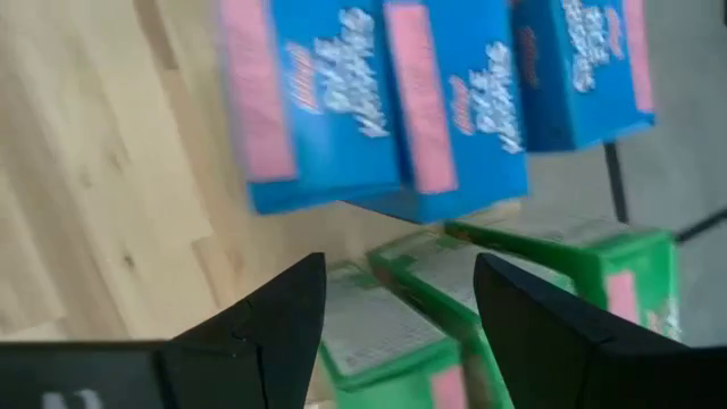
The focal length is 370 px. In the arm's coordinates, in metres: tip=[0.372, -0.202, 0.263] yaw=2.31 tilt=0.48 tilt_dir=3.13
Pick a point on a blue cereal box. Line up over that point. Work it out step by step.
Blue cereal box: pixel (303, 47)
Where the gripper would land: (304, 228)
Gap right in the picture ≈ -0.030 m
Gap up in the picture ≈ 0.060 m
Picture right, in the arm's axes = (cos(yaw), sin(yaw)) = (cos(2.31), sin(2.31)) = (-0.674, 0.739)
Picture up, in the arm's axes = (-sin(yaw), cos(yaw)) = (-0.739, -0.674)
Move = gap right · picture right + gap up · picture up = -0.030 · (-0.674, 0.739) + 0.060 · (-0.739, -0.674) = (-0.024, -0.063) m
New position = tip + move = (0.372, -0.202) + (-0.024, -0.063) = (0.348, -0.265) m
Distance to move = √((-0.024)² + (-0.063)²) = 0.067 m
Already lined up (within 0.02 m)? 0.067 ≥ 0.02, so no
